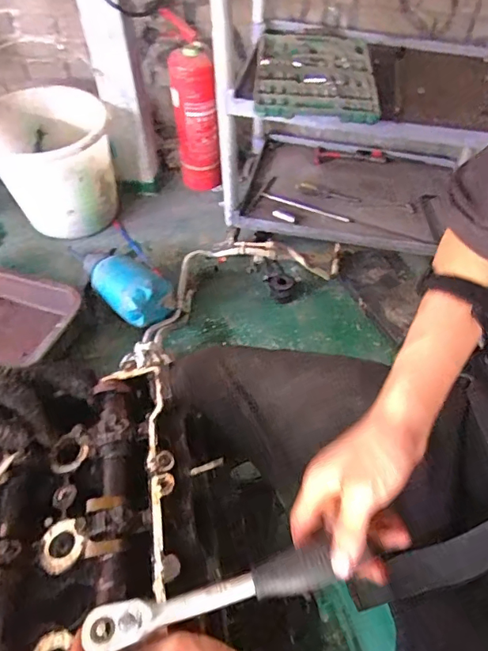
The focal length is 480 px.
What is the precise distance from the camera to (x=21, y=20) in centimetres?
153.6

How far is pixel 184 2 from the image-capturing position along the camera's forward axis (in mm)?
1443

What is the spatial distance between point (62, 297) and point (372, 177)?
97.5 cm

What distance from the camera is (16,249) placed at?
1.47 metres

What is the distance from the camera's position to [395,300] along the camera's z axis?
4.151ft

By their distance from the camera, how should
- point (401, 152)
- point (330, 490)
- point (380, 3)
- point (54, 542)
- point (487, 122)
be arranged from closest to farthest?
point (330, 490)
point (54, 542)
point (487, 122)
point (380, 3)
point (401, 152)

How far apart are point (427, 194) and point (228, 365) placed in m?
1.13

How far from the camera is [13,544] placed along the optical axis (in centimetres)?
41.7

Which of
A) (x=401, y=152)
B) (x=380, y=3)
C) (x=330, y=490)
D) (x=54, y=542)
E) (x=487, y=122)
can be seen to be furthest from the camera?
(x=401, y=152)

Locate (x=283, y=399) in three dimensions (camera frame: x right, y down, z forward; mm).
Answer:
(44, 77, 500)

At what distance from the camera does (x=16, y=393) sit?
476 millimetres

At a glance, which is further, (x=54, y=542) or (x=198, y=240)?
(x=198, y=240)

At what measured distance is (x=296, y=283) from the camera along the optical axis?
1316mm

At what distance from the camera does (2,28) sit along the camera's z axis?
60.81 inches

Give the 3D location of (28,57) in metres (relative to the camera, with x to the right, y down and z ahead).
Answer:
(-0.646, -0.822, 1.556)

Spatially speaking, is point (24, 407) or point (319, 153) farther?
point (319, 153)

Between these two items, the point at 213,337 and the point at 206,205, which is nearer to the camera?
the point at 213,337

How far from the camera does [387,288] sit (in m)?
1.30

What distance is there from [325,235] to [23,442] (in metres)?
1.07

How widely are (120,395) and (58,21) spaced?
153.2 cm

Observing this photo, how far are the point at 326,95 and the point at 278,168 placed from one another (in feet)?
1.51

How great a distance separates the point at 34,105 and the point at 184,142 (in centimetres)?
42.7

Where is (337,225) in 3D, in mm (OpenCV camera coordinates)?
(276, -289, 1361)
